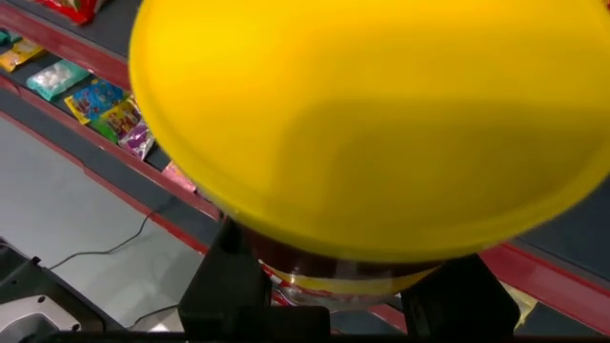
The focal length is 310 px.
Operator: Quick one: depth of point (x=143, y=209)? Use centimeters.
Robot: 120.8 centimeters
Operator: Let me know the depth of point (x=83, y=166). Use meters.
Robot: 1.309 meters
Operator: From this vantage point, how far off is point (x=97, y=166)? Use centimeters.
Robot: 129.4 centimeters
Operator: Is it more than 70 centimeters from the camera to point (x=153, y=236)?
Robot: yes
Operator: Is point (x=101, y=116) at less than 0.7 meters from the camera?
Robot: no
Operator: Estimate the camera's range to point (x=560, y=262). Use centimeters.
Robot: 26.6 centimeters
